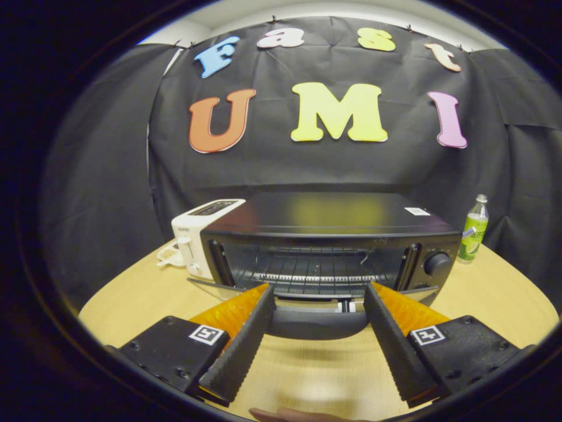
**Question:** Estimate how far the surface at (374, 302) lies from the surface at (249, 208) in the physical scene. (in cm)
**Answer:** 23.0 cm.

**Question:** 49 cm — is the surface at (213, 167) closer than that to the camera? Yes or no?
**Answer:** No.

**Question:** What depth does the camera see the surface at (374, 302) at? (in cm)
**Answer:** 10.4 cm.

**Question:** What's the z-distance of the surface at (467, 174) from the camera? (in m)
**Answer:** 0.474 m.

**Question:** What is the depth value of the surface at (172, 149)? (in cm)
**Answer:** 70.5 cm.

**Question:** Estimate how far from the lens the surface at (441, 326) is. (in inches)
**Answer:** 1.9 in.

